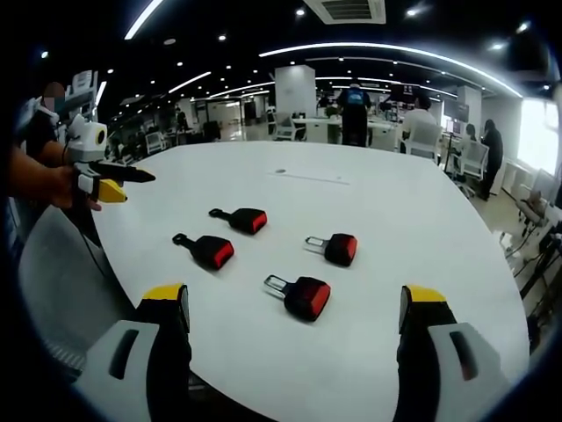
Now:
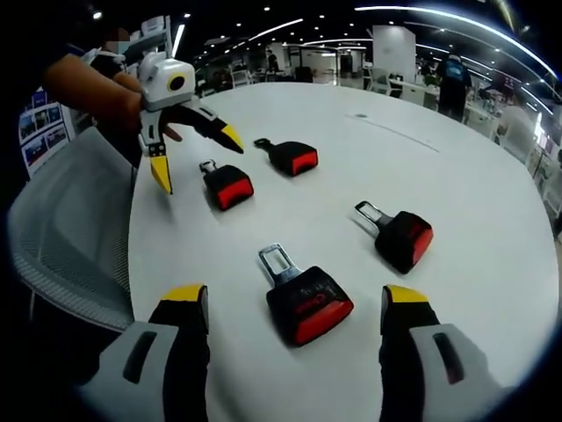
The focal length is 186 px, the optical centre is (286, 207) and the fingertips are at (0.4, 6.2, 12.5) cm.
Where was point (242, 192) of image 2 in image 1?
[228, 252]
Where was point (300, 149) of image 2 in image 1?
[253, 213]
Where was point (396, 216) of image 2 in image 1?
[331, 238]
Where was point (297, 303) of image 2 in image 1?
[303, 294]
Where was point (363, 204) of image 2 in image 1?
[309, 238]
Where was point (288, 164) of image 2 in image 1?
[249, 226]
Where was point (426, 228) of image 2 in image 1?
[351, 238]
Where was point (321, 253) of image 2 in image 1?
[297, 271]
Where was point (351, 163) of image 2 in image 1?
[288, 214]
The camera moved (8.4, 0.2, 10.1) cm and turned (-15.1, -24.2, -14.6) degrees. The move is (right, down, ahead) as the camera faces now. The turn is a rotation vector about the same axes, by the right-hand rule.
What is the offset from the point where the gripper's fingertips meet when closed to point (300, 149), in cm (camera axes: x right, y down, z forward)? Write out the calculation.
Match in image 1: (253, 213)
Lens distortion: small
Corrected for the turn = (253, 213) rotated by (15.1, 24.2, 14.6) degrees = (339, 164)
Parallax in x = 339 - 300 = 39 px
Pixels from centre = 339 - 286 = 53 px
Depth = (focal length * move right - pixels from centre * move ahead) / parallax = (186 * 8.4 - 53 * 10.1) / 39 = (1562.4 - 535.3) / 39 = 1027.1 / 39 = 26.3 cm
Right of the camera ~ 2.1 cm
Down from the camera ~ -8.4 cm
From the fingertips = (right, down, depth) - fingertips = (2.1, -8.4, 26.3) - (0.4, 6.2, 12.5) = (1.7, -14.6, 13.8) cm
Between the fingers? no
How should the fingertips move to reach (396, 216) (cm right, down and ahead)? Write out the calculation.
Match in image 1: (331, 238)
Lens distortion: too large to triangulate
Estimated depth ~ 16.6 cm
Right of the camera ~ 11.2 cm
Down from the camera ~ 0.9 cm
From the fingertips = (right, down, depth) - fingertips = (11.2, 0.9, 16.6) - (0.4, 6.2, 12.5) = (10.8, -5.3, 4.1) cm
Between the fingers? no
